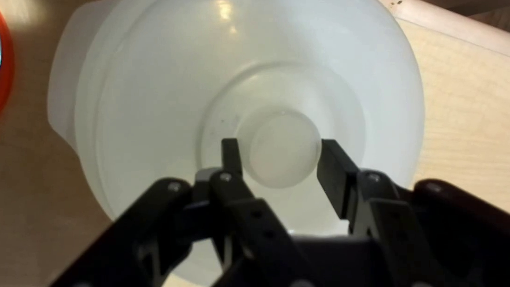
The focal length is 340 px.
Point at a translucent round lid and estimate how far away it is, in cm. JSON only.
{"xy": [263, 58], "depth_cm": 16.9}
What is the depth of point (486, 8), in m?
0.442
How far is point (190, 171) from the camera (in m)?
0.180
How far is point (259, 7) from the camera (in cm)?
16.2
